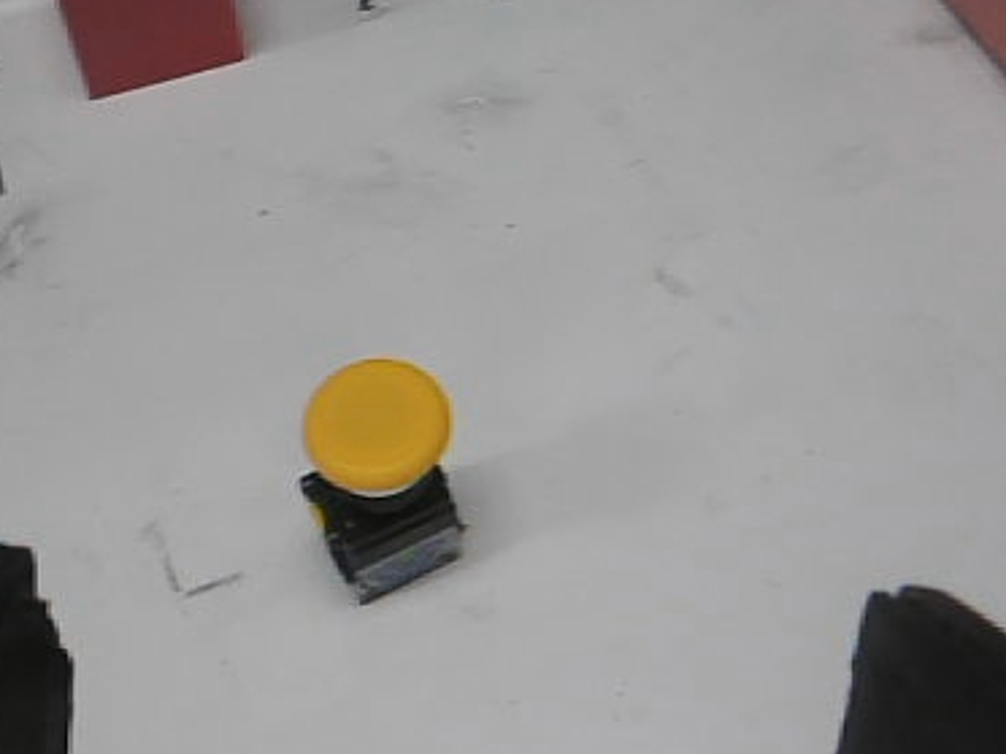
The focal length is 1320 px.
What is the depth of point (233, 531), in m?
0.40
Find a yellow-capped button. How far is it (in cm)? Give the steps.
Location: (379, 420)
Edges: (304, 426), (450, 426)
Span in pixels = 450 - 304 = 146 px
Real span ~ 3.7 cm
Depth = focal length * real span / span in pixels = 1320 * 3.7 / 146 = 33.5 cm
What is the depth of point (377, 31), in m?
0.52
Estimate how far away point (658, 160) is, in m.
0.48
